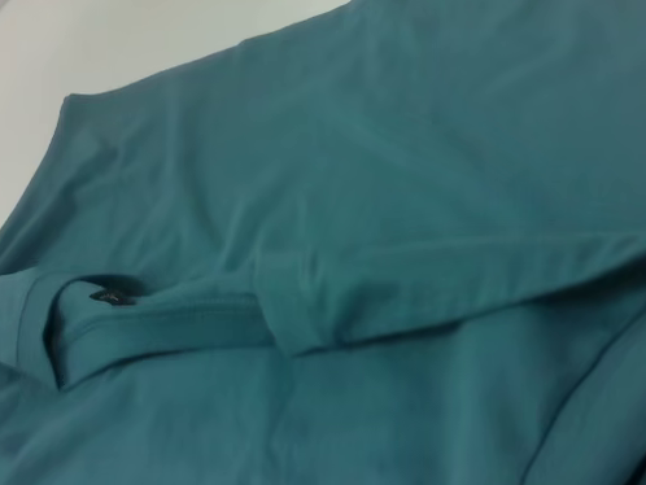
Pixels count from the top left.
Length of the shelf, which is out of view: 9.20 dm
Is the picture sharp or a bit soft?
The picture is a bit soft, with little fine detail visible.
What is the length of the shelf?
9.20 dm
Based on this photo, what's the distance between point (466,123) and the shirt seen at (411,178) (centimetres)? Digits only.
4.1
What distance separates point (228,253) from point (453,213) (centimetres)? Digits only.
13.3
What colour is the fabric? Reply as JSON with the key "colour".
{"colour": "teal"}
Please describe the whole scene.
A teal garment, which looks like a shirt, fills most of the view, with folds and creases across it. A small dark tag or label shows near the left side. A plain pale surface is visible at the upper left.
